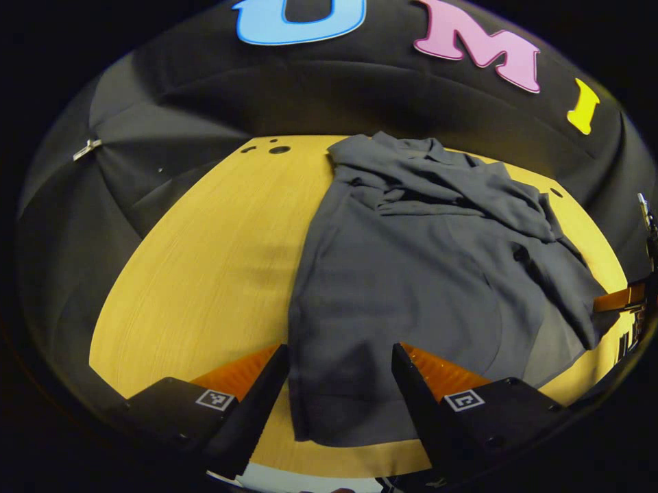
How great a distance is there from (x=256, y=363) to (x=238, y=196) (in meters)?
0.301

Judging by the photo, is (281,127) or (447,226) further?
(281,127)

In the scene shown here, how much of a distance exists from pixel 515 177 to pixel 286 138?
658 mm

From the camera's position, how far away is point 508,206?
0.255 metres

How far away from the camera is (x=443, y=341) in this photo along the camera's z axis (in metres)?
0.158

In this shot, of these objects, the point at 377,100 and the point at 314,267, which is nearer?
the point at 314,267

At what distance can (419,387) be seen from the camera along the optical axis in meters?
0.078

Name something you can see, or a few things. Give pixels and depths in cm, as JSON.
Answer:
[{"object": "wooden bench", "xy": [205, 260], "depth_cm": 23.7}, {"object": "grey garment", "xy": [410, 287], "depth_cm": 20.0}]

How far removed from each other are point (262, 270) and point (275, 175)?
0.233 meters

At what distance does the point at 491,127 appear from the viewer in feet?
1.235

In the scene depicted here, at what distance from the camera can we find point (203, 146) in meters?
0.528

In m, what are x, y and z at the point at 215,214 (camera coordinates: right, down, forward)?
(-0.173, -0.056, 0.300)

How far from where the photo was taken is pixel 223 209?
309 mm

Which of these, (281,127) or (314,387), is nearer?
(314,387)

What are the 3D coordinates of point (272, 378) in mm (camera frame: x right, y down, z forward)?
(-33, 84, 100)

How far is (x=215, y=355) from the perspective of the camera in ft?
0.519

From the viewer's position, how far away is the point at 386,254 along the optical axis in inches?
9.14

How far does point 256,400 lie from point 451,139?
676mm
